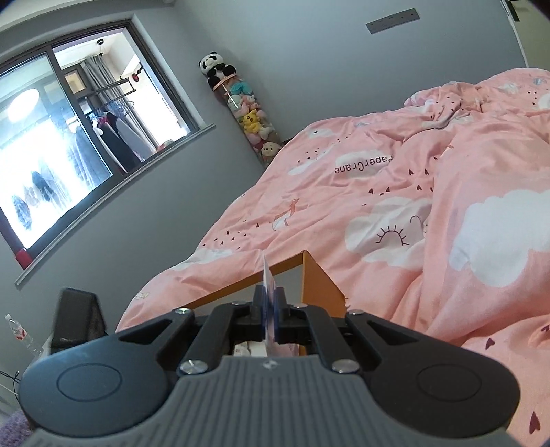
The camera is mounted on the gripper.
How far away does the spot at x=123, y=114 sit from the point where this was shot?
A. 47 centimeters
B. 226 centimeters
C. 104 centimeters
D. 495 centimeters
B. 226 centimeters
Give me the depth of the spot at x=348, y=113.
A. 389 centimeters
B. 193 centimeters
B. 193 centimeters
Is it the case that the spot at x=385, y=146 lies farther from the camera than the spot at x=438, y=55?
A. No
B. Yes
A. No
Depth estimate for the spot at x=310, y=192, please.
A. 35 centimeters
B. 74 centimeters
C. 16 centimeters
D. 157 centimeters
B. 74 centimeters
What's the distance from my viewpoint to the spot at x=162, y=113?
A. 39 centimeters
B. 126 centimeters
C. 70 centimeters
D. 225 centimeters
D. 225 centimeters
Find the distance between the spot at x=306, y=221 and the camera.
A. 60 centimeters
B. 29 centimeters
A. 60 centimeters
